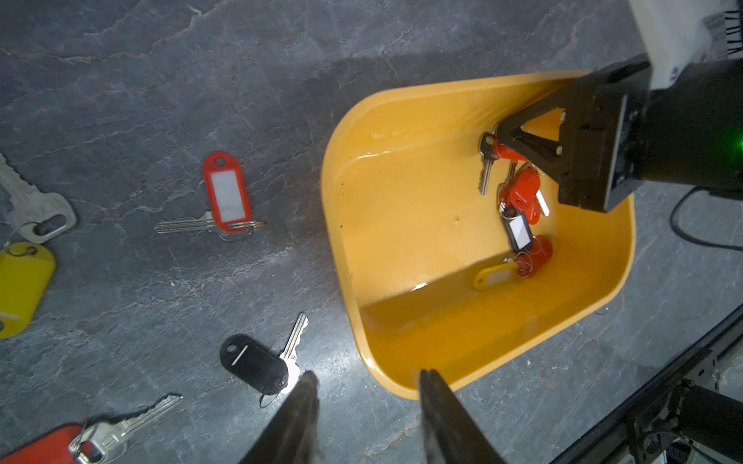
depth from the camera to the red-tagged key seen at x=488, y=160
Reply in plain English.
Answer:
Its depth is about 9.2 inches.
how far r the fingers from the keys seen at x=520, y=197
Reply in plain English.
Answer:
Estimated at 8.4 inches.
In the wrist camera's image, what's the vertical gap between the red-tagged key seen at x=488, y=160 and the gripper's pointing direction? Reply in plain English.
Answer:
Should be 1.5 inches up.
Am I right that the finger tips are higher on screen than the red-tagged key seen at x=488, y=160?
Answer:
No.
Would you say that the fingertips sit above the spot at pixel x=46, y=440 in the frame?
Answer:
Yes.
